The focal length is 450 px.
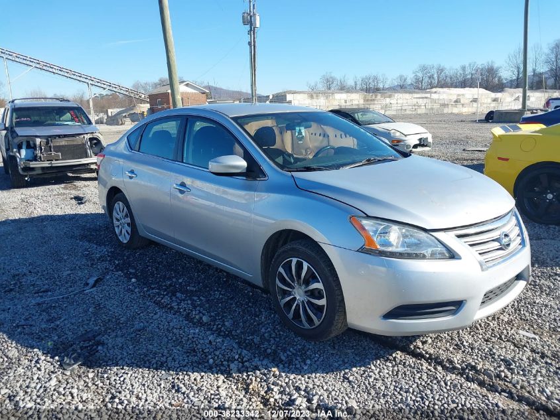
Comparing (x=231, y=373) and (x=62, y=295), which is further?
(x=62, y=295)

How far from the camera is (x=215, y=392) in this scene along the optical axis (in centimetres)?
280

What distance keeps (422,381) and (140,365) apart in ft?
6.16

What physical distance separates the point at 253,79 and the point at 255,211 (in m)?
27.2

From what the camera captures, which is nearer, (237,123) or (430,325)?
(430,325)

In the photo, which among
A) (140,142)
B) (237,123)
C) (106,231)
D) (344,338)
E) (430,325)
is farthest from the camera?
(106,231)

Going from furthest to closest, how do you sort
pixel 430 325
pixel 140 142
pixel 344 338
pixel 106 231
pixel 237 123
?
pixel 106 231 → pixel 140 142 → pixel 237 123 → pixel 344 338 → pixel 430 325

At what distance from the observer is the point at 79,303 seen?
13.4 feet

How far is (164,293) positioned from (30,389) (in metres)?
1.48

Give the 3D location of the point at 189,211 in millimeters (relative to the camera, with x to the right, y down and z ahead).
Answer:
(-843, 18, 4195)

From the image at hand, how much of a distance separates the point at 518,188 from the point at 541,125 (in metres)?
1.94

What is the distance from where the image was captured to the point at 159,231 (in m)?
4.72

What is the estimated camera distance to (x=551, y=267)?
455 centimetres

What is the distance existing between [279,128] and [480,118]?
3681cm

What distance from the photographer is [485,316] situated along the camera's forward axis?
9.74ft

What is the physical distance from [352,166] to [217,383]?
6.51 ft

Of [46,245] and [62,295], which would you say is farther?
[46,245]

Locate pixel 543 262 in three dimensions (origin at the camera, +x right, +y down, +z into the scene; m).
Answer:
(2.74, 0.54, 4.68)

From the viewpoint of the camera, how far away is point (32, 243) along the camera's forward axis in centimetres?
593

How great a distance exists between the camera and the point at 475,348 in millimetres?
3177

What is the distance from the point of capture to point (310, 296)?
10.6 feet

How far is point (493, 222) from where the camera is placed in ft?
10.2

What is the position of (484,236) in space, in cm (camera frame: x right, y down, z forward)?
(135, 18, 299)
